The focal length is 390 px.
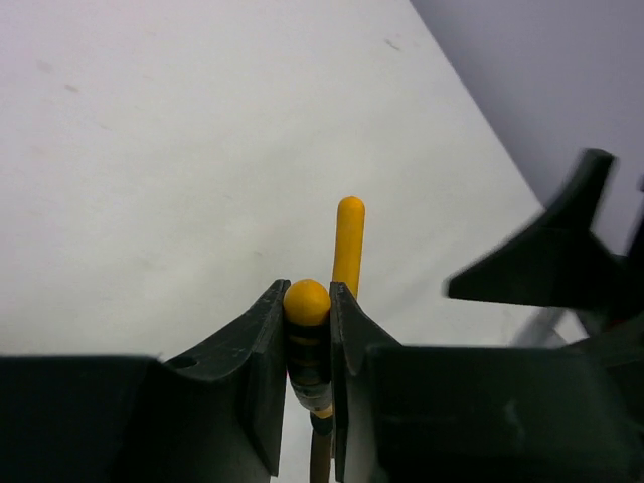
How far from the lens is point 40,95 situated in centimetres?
35.5

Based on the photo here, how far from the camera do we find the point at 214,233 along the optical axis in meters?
0.384

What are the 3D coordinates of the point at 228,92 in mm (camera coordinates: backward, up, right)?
(-438, 173, -107)

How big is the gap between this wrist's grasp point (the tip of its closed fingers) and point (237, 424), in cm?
9.1

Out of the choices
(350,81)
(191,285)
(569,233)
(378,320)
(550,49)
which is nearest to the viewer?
(569,233)

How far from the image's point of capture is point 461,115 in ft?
1.946

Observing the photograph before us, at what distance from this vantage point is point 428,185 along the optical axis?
1.710 feet

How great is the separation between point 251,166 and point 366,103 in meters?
0.196

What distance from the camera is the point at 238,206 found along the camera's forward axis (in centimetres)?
40.2

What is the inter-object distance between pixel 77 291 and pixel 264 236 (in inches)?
6.71

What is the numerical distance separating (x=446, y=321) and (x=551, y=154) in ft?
1.221

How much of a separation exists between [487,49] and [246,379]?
2.406ft

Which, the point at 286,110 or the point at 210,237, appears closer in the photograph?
the point at 210,237

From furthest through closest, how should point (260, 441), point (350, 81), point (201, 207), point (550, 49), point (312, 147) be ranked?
point (550, 49), point (350, 81), point (312, 147), point (201, 207), point (260, 441)

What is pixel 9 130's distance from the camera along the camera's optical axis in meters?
0.336

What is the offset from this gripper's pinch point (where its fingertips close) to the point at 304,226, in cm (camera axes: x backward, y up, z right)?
(-27.7, 3.8, -1.6)

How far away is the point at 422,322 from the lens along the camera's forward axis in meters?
0.453

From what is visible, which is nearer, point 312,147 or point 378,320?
point 378,320

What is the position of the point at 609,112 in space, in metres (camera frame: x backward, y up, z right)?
(-0.557, 0.193, 0.408)

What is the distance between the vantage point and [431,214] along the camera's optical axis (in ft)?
1.665

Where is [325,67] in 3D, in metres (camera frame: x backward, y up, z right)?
(-0.509, 0.233, 0.001)

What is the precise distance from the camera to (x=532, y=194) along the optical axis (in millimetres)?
608

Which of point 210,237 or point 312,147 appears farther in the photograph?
point 312,147

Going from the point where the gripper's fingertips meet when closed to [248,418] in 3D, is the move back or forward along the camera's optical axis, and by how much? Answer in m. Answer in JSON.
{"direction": "back", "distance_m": 0.084}

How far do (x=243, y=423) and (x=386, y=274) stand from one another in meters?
0.399

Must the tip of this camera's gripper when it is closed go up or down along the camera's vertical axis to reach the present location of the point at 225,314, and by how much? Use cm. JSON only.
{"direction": "down", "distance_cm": 4.6}

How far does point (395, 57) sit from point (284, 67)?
18.8 centimetres
